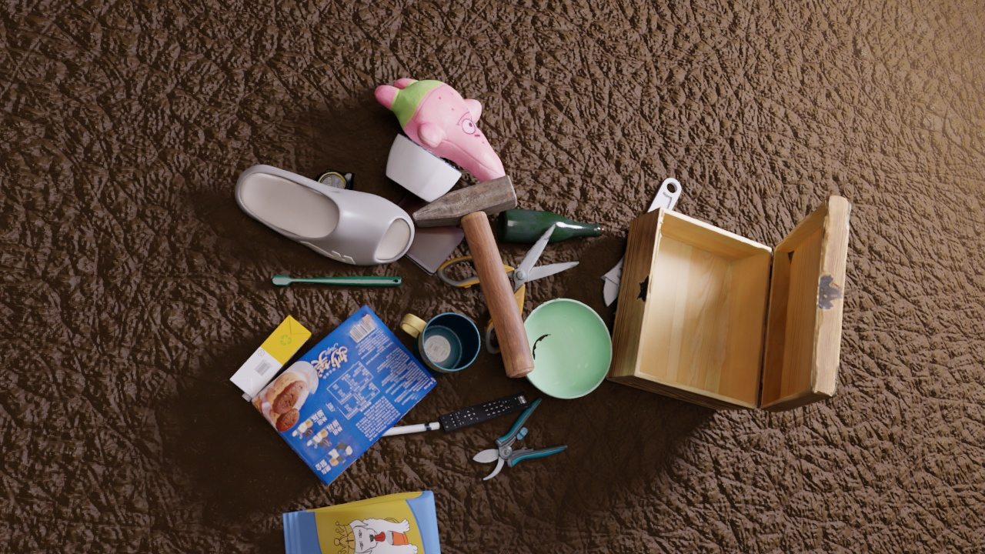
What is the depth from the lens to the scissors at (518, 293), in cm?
109.8
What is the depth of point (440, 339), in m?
0.989
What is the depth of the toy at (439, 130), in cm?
110.3
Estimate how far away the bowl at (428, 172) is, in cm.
108.0
